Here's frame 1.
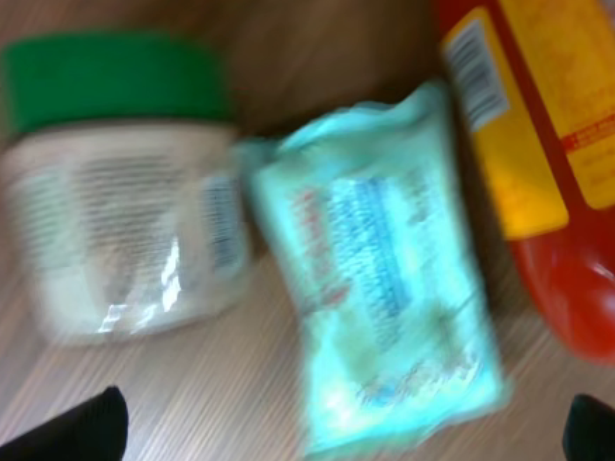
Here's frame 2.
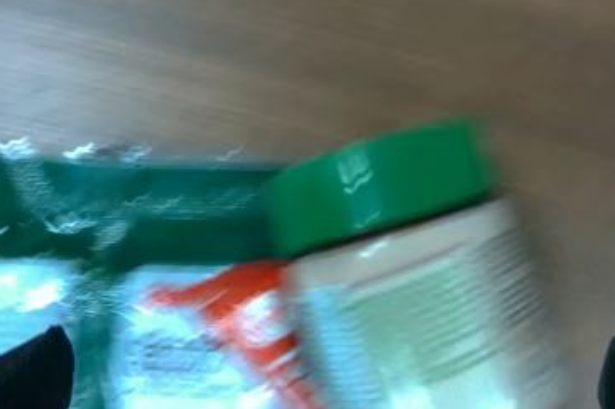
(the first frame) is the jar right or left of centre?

left

